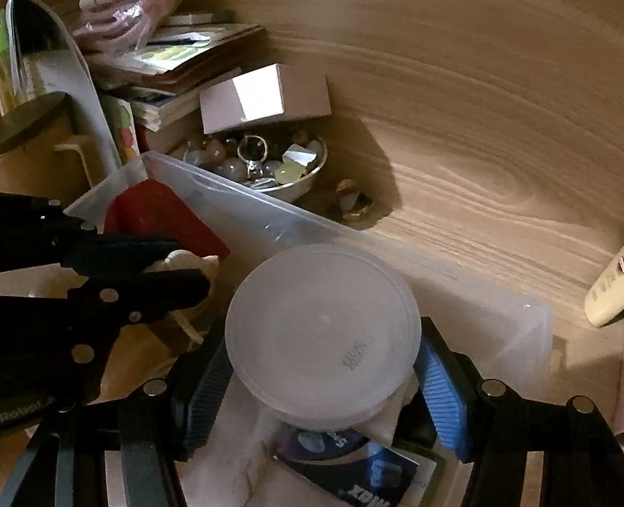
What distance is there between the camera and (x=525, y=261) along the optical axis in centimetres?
24.2

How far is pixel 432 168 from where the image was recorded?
23.8cm

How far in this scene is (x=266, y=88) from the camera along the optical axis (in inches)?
7.11

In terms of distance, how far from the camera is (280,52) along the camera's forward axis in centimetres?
22.7

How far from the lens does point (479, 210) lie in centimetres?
24.0

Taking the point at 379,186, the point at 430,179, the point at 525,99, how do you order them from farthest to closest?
the point at 379,186
the point at 430,179
the point at 525,99

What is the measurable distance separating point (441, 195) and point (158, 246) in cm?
21.2

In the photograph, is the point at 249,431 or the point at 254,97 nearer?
the point at 249,431

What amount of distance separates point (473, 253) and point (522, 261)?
4.9cm

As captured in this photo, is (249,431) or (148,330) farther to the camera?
(148,330)

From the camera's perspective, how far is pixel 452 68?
18.1 centimetres

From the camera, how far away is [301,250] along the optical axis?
11.6 centimetres

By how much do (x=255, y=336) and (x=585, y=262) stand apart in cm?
28.1

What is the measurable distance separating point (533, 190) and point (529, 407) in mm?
202

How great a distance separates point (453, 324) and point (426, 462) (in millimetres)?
72

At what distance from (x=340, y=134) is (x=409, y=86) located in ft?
0.234

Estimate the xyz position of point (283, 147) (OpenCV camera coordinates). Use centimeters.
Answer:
(-2.1, -7.6, 22.6)

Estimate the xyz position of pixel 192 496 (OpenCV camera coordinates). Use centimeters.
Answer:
(-4.5, 9.0, 9.0)

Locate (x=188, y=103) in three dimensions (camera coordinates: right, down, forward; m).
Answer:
(-0.090, -0.107, 0.205)

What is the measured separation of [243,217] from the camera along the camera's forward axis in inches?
7.23

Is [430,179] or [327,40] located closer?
[327,40]

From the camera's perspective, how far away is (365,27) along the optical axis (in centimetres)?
18.8

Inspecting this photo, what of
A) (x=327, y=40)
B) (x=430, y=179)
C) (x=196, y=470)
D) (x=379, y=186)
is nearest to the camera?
(x=196, y=470)
